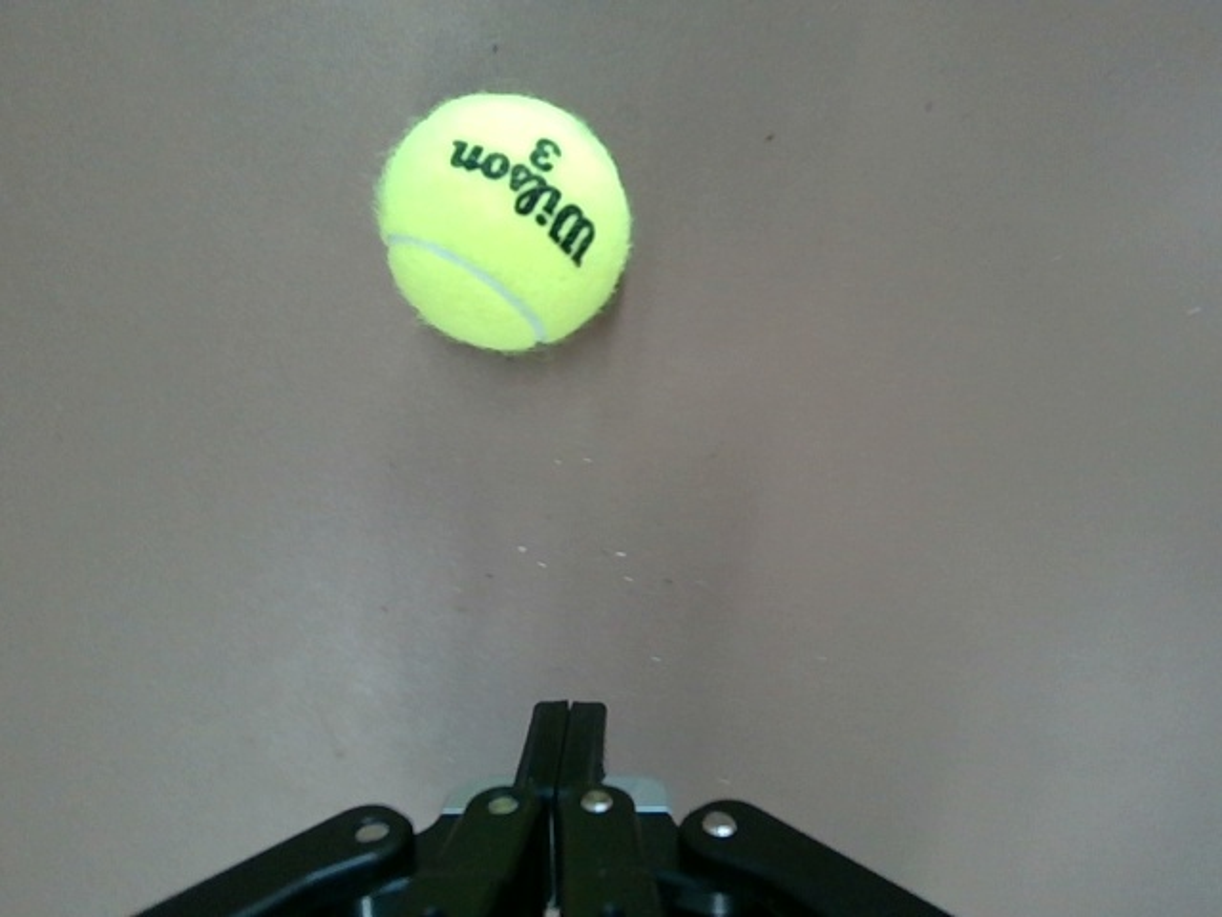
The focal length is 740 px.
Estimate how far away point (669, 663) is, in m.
0.292
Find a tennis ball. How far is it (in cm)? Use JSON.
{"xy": [503, 205], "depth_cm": 17.5}
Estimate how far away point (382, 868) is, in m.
0.104
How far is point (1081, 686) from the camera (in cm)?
33.2
